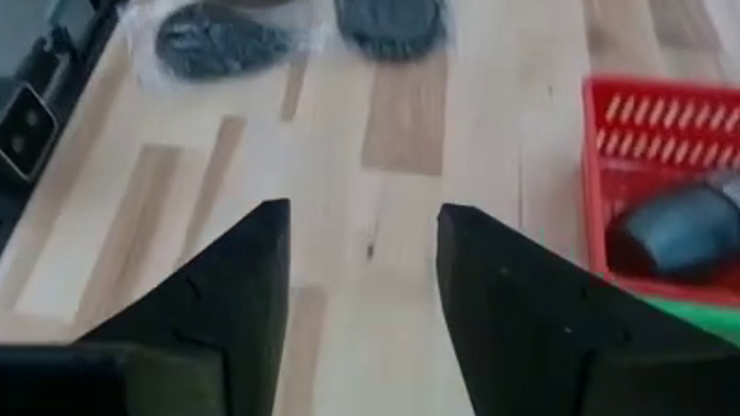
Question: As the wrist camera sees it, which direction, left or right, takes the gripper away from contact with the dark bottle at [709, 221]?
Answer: left

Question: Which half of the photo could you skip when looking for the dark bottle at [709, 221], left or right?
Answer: left

